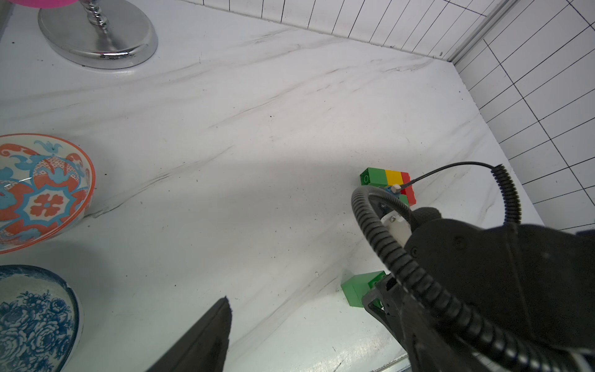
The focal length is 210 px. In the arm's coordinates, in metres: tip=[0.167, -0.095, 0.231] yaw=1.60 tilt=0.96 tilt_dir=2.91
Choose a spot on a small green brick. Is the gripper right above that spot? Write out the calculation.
Small green brick: pixel (360, 283)
Spot straight below the gripper: (251, 298)
Gap right in the picture ≈ 0.136 m
Gap up in the picture ≈ 0.016 m
Picture right, in the arm's axes = (cos(yaw), sin(yaw)) = (cos(1.60), sin(1.60)) = (-0.029, 1.000)
Picture up, in the arm's axes = (-sin(yaw), cos(yaw)) = (-1.000, -0.029)
Move = gap right · picture right + gap up · picture up = 0.136 · (-0.029, 1.000) + 0.016 · (-1.000, -0.029) = (-0.020, 0.136) m
New position = tip + move = (0.167, -0.095) + (-0.020, 0.136) = (0.147, 0.041) m
Length of the move = √((-0.020)² + 0.136²) = 0.137 m
Lined up (within 0.02 m)? 0.137 ≥ 0.02, so no
